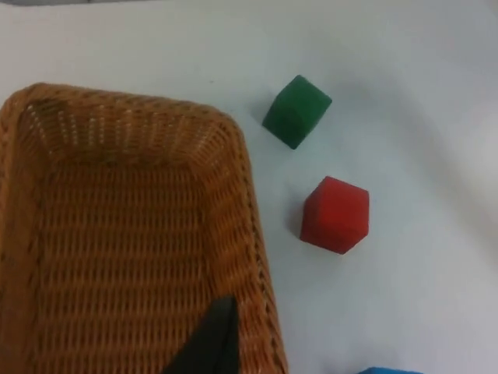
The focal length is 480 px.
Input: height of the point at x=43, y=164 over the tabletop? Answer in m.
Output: roughly 0.021m
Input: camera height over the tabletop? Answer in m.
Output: roughly 0.378m
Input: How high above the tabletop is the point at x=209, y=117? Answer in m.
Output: roughly 0.065m
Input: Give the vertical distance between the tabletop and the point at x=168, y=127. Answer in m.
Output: roughly 0.048m
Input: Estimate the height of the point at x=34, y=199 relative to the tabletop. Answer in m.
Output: roughly 0.021m
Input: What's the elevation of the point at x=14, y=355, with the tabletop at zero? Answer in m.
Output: roughly 0.027m
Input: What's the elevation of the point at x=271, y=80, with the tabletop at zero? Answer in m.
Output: roughly 0.000m
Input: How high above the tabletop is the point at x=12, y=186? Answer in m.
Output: roughly 0.058m
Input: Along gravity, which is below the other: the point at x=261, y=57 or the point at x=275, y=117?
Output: the point at x=261, y=57
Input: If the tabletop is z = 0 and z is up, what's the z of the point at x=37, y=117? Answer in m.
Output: roughly 0.050m
